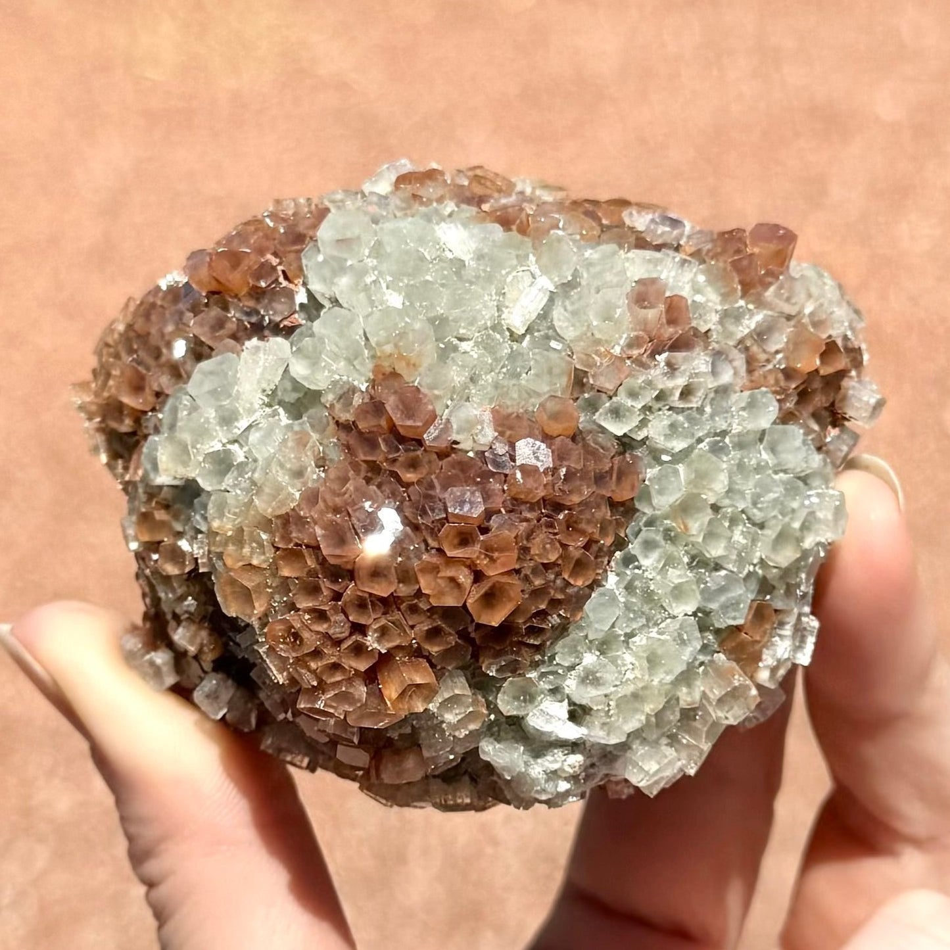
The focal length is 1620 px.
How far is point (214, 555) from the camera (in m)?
0.154
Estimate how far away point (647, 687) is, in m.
0.156
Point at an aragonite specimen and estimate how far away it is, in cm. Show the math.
Position in the image: (480, 480)
Edge pixels: (126, 486), (833, 475)
Apparent span = sqrt((833 - 126)^2 + (486 - 475)^2) = 707 px
Physical span ≈ 6.8 cm
Distance from the camera = focal length * physical span / apparent span = 1620 * 6.8 / 707 = 15.6 cm
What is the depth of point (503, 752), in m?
0.157
